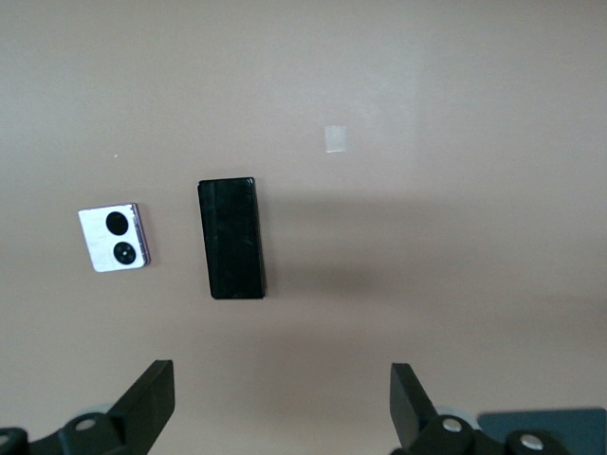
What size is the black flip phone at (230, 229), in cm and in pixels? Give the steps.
Real size ≈ 15.6 cm
Endpoints: (225, 179), (237, 298)
Size in the image = √((237 − 225)² + (298 − 179)²) = 120 px
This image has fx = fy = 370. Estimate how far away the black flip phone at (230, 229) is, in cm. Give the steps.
Depth = focal length × real size ÷ size in the image = 370 × 15.6 ÷ 120 = 48.1 cm
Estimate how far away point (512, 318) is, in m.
0.459
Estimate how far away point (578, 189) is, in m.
0.417
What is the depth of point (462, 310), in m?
0.464
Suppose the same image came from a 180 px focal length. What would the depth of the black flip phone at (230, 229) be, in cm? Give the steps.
Depth = focal length × real size ÷ size in the image = 180 × 15.6 ÷ 120 = 23.4 cm
